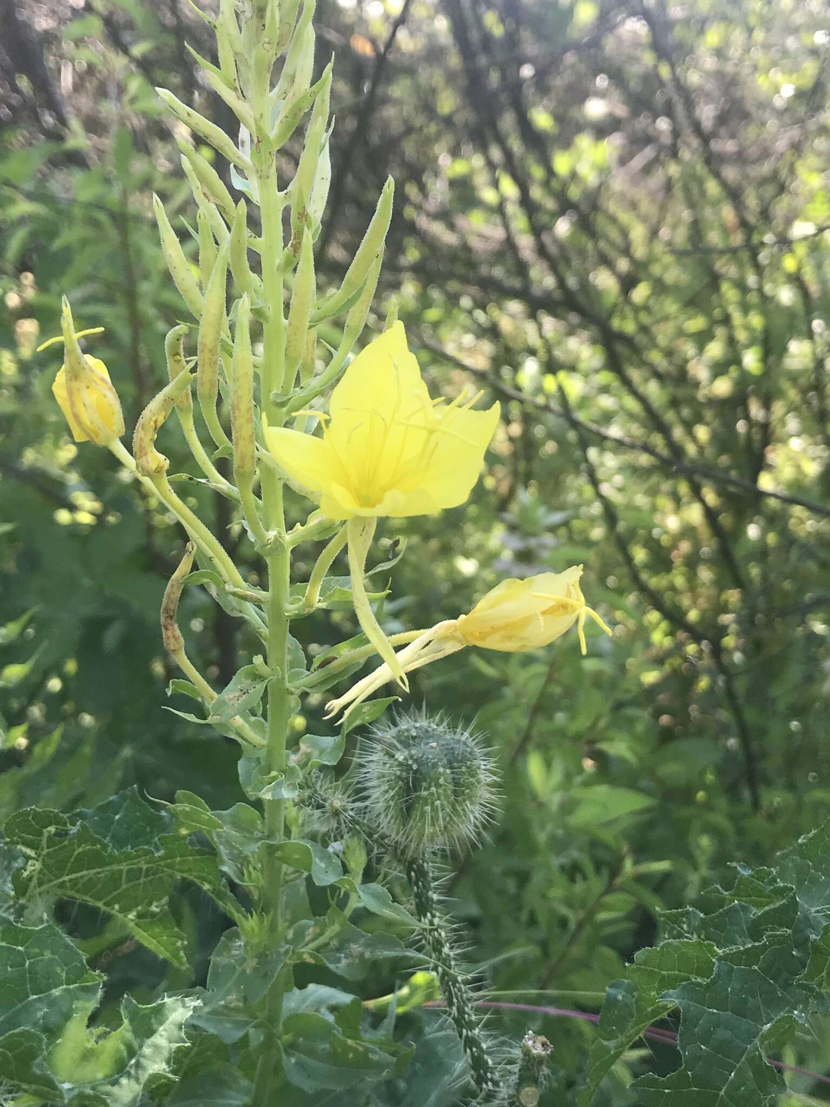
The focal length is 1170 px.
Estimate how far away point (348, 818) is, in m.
0.240
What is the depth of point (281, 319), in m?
0.215
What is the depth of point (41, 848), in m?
0.220
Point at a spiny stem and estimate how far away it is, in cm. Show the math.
Location: (449, 977)
Opposite edges: (412, 859), (489, 1098)
Size in the image = sqrt((489 - 412)**2 + (1098 - 859)**2) = 251 px
True size ~ 5.0 cm
Depth = focal length * true size / size in the image = 1170 * 5.0 / 251 = 23.3 cm
